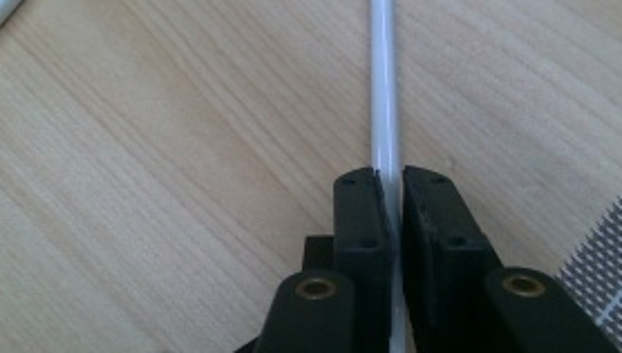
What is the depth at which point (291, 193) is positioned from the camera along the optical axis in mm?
115

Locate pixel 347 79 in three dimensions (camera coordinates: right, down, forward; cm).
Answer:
(0.9, -2.4, 11.8)

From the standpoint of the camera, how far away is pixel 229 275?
4.45 inches

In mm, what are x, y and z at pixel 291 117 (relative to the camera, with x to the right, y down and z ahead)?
(-4, -14, 118)

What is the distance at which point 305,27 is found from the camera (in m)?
0.121

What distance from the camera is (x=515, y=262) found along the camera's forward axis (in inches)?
4.20

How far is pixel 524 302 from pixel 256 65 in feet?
0.274

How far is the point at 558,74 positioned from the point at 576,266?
0.046m

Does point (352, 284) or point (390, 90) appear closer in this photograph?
point (352, 284)

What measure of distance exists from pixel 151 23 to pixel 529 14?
0.095m

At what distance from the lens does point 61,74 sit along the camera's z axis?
0.126m

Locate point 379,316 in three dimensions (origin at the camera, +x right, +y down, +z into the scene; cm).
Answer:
(1.1, 2.2, 7.6)

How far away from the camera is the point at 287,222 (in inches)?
4.47

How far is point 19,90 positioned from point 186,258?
6.1 cm

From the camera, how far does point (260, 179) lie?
11.6 centimetres

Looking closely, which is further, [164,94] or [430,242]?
[164,94]

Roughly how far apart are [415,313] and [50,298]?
0.279 feet

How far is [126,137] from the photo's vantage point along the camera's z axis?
0.121 meters

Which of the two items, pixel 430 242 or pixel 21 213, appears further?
pixel 21 213

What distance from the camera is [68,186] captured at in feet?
0.396

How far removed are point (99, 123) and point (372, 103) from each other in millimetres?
67
